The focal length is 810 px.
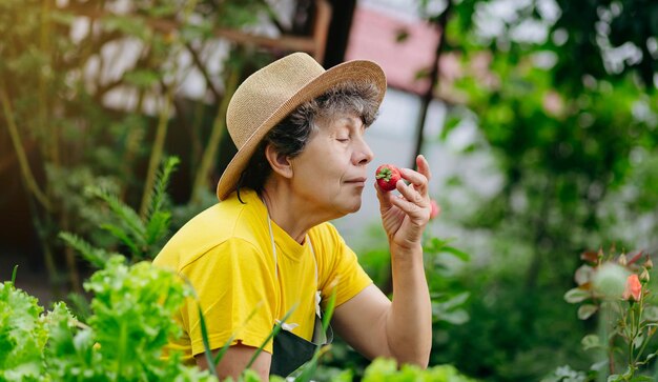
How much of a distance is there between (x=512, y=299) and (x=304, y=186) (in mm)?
4844

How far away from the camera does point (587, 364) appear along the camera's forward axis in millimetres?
4762

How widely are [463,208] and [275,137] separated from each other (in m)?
6.59

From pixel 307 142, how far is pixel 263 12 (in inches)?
121

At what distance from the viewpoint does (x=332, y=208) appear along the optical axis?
1.86 metres

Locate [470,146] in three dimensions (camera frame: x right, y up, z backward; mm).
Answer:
(1228, 384, -7074)

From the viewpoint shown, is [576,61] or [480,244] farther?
[480,244]

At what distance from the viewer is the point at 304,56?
2.02m

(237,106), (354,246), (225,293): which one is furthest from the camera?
(354,246)

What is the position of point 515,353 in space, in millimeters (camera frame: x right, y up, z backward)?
(1198, -1039, -5227)

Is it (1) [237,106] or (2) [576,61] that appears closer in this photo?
(1) [237,106]

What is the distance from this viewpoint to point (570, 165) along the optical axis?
22.7 feet

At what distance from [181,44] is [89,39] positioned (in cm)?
59

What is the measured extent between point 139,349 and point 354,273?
1.11 meters

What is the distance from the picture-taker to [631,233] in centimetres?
782

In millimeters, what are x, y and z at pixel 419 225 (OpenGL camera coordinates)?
(206, -79, -1848)

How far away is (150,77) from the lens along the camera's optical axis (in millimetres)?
4332

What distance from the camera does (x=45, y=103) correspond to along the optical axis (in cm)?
455

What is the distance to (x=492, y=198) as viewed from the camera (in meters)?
7.89

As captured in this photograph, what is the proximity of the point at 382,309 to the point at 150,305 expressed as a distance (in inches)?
41.3

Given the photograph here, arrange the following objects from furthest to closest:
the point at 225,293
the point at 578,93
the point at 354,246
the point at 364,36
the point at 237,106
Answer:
the point at 364,36 → the point at 354,246 → the point at 578,93 → the point at 237,106 → the point at 225,293

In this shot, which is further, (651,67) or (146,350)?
(651,67)

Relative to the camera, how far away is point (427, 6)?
4.95 metres
